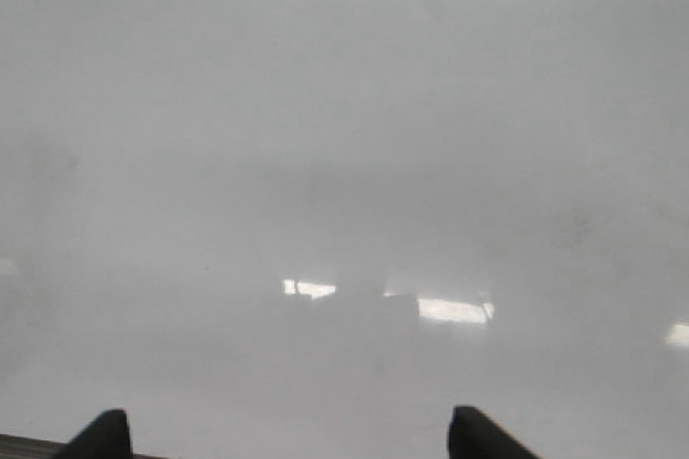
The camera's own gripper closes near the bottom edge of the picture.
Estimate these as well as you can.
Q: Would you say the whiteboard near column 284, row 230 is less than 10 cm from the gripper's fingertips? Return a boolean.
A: false
